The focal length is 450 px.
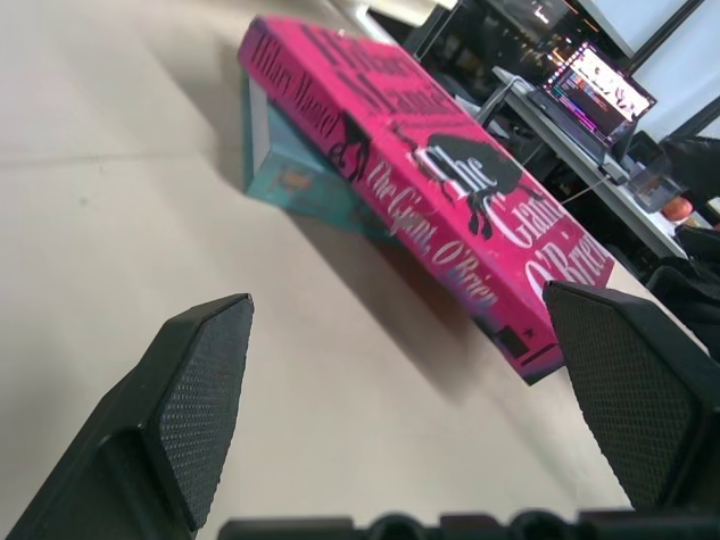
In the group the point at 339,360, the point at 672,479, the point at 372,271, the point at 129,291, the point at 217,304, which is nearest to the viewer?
the point at 672,479

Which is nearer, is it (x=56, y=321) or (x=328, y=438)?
(x=56, y=321)

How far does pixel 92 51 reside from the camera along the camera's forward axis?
23.4cm

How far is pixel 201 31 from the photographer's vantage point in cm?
32.3

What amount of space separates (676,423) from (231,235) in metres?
0.180

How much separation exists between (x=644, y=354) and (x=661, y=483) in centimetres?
1.9

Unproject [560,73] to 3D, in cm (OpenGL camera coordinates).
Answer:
(64.4, 63.4, -143.4)

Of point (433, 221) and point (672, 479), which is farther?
point (433, 221)

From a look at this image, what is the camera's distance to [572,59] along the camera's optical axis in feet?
4.619

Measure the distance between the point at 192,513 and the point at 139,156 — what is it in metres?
0.180

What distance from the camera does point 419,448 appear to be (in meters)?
0.187

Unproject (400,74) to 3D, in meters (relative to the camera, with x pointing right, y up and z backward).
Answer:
(0.028, 0.133, -0.304)

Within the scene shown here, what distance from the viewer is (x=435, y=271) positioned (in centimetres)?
21.4

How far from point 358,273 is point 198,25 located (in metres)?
0.231

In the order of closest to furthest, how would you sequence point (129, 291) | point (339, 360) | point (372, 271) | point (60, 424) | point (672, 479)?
1. point (672, 479)
2. point (60, 424)
3. point (129, 291)
4. point (339, 360)
5. point (372, 271)

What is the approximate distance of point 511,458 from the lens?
8.55 inches

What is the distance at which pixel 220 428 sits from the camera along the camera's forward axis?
8.3cm

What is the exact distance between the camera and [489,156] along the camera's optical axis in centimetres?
30.0

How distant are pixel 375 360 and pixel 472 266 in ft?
0.203

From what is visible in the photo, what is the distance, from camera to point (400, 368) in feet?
0.700

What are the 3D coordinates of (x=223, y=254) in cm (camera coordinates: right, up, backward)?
(-5.9, 0.7, -19.5)

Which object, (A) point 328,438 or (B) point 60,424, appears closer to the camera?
(B) point 60,424
